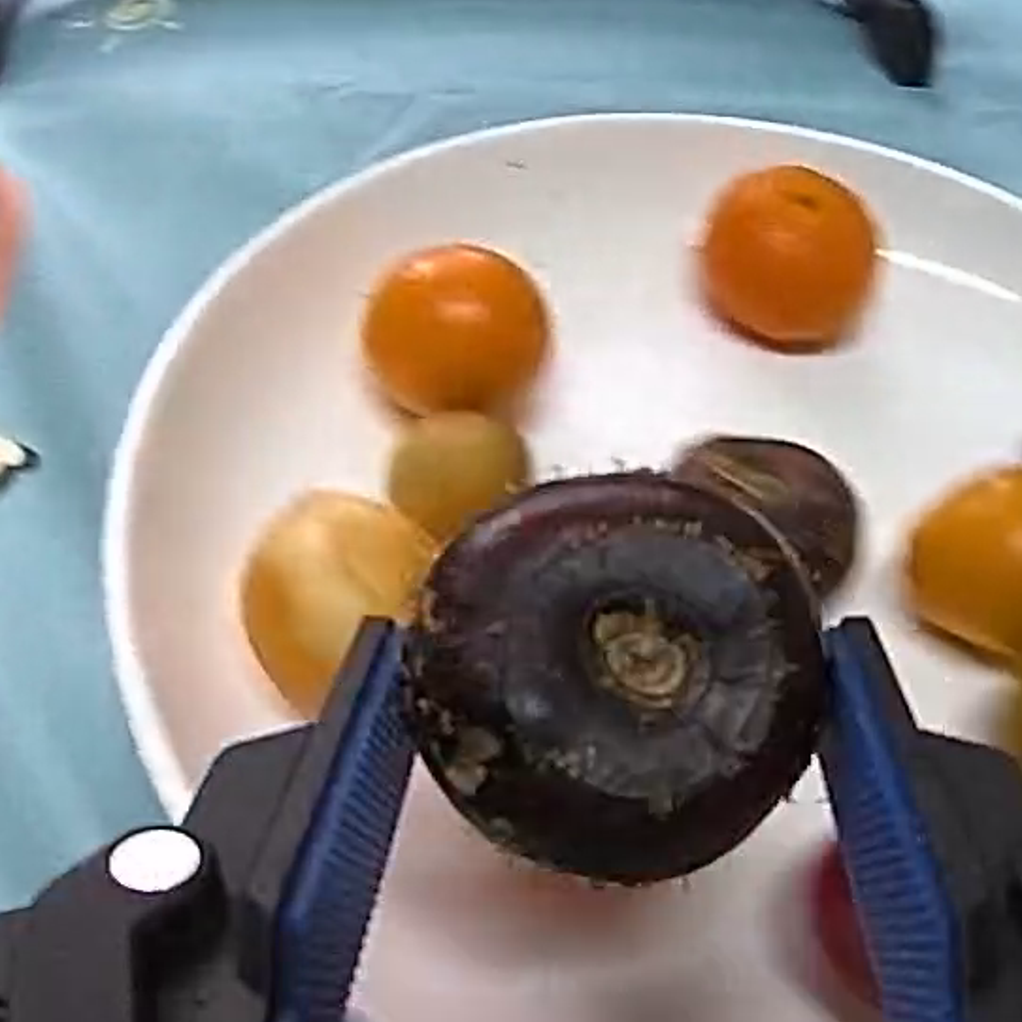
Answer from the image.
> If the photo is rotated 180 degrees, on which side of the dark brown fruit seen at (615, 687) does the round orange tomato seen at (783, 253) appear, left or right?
left
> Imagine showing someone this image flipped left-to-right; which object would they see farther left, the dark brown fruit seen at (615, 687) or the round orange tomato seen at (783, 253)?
the round orange tomato
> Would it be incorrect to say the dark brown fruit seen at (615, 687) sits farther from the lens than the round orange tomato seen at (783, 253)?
yes
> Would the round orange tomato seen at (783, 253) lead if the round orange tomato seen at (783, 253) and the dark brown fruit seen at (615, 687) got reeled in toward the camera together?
no
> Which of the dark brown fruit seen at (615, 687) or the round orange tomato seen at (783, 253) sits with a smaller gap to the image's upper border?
the round orange tomato
